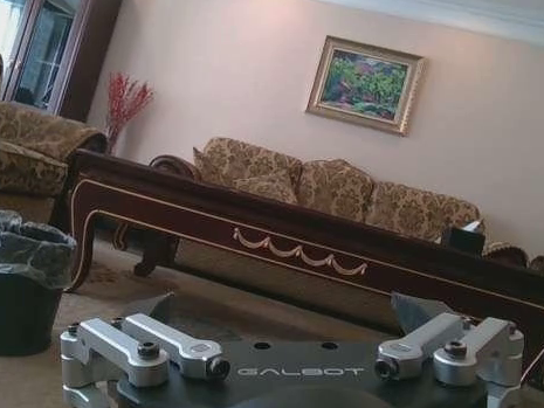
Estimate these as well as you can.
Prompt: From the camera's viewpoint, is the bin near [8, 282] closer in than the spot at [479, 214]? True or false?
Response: true

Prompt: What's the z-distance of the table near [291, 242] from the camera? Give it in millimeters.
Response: I'd estimate 1514 millimeters.

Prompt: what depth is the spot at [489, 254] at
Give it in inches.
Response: About 96.1 inches from the camera.

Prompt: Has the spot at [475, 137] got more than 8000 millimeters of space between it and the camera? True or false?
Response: false

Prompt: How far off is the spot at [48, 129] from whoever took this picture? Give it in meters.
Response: Looks like 2.270 meters.

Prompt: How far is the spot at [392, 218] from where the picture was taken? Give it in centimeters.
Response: The camera is 315.5 centimeters from the spot at [392, 218].

